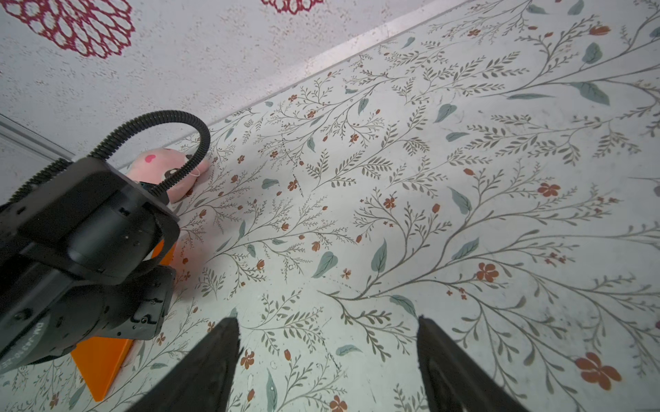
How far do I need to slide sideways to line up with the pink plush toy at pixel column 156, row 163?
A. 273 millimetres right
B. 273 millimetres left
B
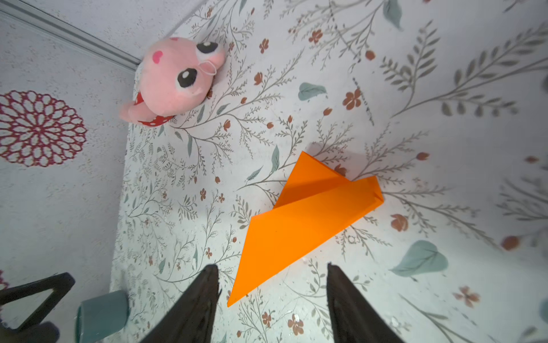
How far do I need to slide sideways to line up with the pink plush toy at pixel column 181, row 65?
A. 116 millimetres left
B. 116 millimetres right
A
